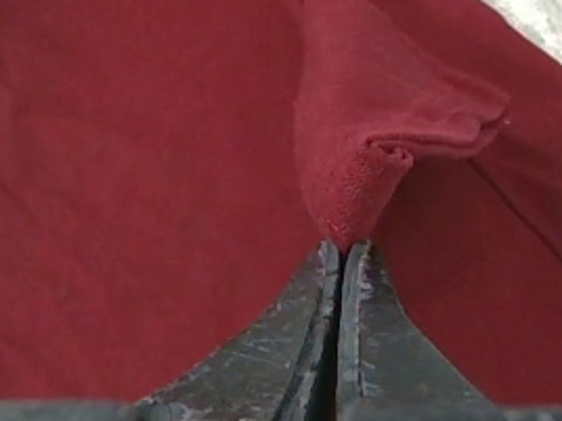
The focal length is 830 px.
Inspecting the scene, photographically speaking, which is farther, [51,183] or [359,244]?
[51,183]

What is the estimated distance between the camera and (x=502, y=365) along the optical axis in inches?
12.93

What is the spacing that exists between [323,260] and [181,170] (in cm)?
30.0

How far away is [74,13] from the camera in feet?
1.61

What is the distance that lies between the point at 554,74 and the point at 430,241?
0.09 m

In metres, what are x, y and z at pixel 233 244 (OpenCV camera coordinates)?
(-0.022, 0.016, 0.403)

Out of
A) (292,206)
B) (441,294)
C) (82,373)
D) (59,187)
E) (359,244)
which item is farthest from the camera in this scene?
(59,187)

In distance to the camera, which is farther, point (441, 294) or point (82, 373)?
point (82, 373)

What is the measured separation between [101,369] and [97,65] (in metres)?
0.17

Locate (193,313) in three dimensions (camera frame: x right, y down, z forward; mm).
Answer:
(-41, 49, 406)

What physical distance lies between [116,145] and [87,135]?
22 mm

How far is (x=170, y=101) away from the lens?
0.44 meters

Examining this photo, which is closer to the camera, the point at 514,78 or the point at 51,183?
the point at 514,78

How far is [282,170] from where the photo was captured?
1.304 feet

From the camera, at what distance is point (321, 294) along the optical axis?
0.12 meters

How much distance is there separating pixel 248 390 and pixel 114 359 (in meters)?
0.35

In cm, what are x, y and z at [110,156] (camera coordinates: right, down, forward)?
(-9.0, -3.0, 45.3)

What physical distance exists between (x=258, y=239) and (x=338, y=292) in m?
0.28

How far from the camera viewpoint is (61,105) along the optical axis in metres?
0.48

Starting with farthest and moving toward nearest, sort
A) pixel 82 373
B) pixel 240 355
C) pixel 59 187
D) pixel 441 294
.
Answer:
pixel 59 187 → pixel 82 373 → pixel 441 294 → pixel 240 355

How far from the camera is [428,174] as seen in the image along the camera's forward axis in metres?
0.36

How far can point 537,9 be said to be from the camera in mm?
361

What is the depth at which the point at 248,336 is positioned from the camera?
0.336 ft
